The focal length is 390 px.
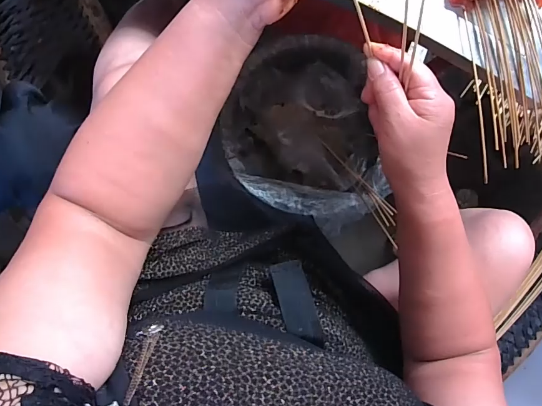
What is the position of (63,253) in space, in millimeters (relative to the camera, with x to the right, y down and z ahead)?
(-133, 38, 221)

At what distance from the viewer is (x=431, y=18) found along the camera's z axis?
29.6 centimetres

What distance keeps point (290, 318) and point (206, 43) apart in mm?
252

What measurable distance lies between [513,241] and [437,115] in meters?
0.207

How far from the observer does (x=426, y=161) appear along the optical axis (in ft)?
0.927

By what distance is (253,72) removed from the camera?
0.540m

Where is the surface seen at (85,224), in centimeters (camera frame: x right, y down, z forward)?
(-13.0, 1.9, 25.0)

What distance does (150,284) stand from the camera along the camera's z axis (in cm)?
37.8

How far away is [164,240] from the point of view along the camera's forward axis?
369mm

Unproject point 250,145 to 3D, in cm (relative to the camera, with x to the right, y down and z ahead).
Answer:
(-3.1, -8.5, 57.0)

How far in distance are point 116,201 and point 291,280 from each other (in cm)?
18.6

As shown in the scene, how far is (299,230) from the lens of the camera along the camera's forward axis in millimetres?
499

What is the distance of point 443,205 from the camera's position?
0.974 ft

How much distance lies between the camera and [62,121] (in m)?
0.353

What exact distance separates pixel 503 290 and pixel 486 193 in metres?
0.493

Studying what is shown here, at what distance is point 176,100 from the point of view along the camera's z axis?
25.7cm
